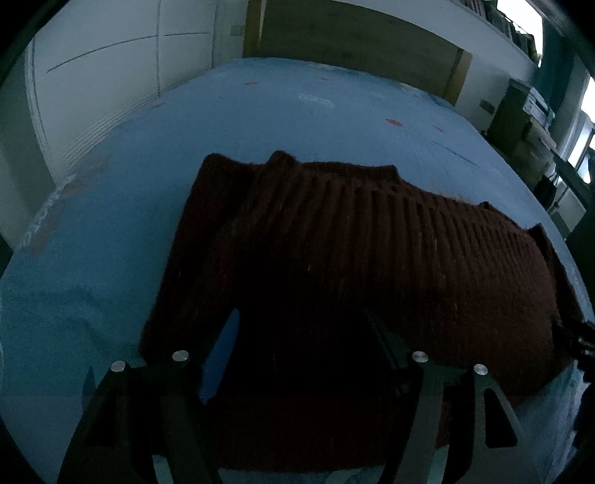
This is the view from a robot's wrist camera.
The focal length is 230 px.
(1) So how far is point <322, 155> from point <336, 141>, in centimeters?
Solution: 8.3 centimeters
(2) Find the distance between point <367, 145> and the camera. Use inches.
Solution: 17.7 inches
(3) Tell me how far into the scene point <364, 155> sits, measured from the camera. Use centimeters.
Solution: 42.0 centimeters
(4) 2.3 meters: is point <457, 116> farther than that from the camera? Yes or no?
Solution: no
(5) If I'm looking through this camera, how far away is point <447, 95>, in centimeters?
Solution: 120.5 centimeters
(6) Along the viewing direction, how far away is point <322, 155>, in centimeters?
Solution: 38.9 centimeters
